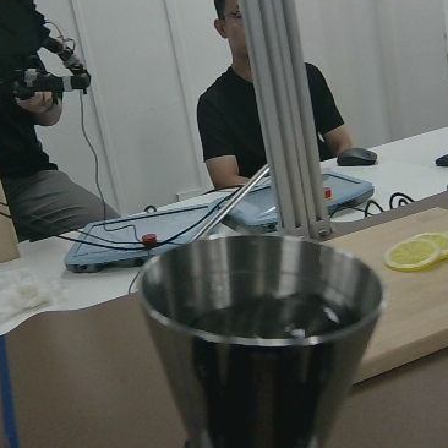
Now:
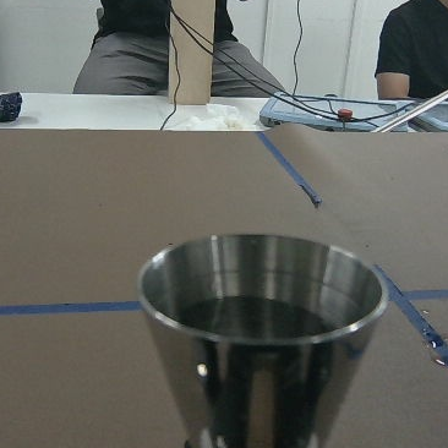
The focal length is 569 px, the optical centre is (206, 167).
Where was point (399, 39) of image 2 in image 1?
[214, 123]
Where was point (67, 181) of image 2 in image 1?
out of view
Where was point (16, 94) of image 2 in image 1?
out of view
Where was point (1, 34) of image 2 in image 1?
out of view
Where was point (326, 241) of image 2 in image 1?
out of view
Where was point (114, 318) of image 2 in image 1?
out of view
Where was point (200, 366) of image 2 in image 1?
moved
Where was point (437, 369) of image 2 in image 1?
out of view
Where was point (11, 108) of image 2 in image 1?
out of view
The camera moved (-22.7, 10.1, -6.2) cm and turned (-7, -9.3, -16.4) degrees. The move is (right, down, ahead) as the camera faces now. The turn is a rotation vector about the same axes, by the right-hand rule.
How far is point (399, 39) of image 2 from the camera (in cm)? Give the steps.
In image 1: (214, 123)
Lens distortion: small
Without the rotation = (214, 123) rotated by (7, 9.3, 16.4) degrees = (330, 69)
Parallax in x = 330 - 399 = -69 px
Pixels from centre = 330 - 206 = 124 px
Depth = (focal length * move right - pixels from centre * move ahead) / parallax = (569 * (-22.7) - 124 * (-6.2)) / (-69) = (-12916.3 - (-768.8)) / (-69) = -12147.5 / (-69) = 176.1 cm
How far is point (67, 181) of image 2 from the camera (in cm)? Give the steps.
In image 1: out of view, so can't triangulate
Depth: about 54.5 cm
